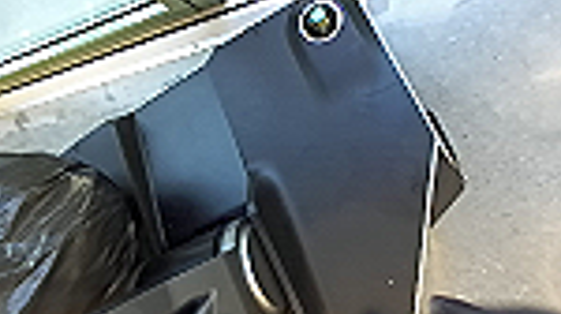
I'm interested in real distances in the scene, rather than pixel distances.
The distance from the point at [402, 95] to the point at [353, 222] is 6.2 inches.
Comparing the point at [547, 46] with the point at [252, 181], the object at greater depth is the point at [547, 46].
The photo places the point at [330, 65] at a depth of 16.6 inches.
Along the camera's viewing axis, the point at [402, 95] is 15.3 inches out.
